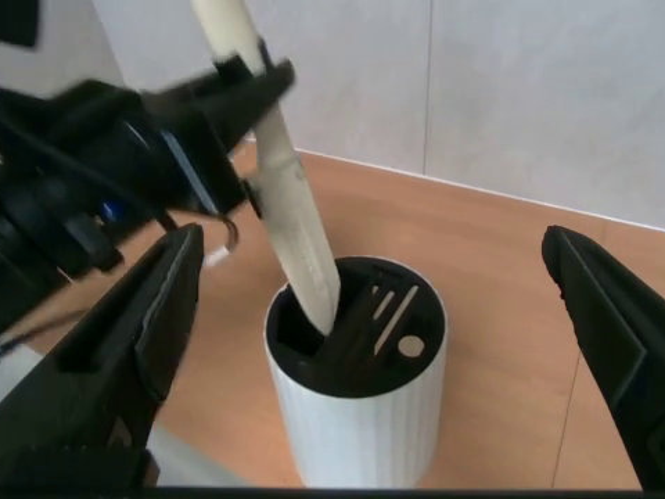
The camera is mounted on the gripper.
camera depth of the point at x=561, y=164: 700 millimetres
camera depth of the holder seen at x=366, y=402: 323 millimetres
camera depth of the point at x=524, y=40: 620 millimetres
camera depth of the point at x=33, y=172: 223 millimetres
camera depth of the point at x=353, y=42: 749 millimetres
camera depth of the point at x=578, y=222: 723 millimetres
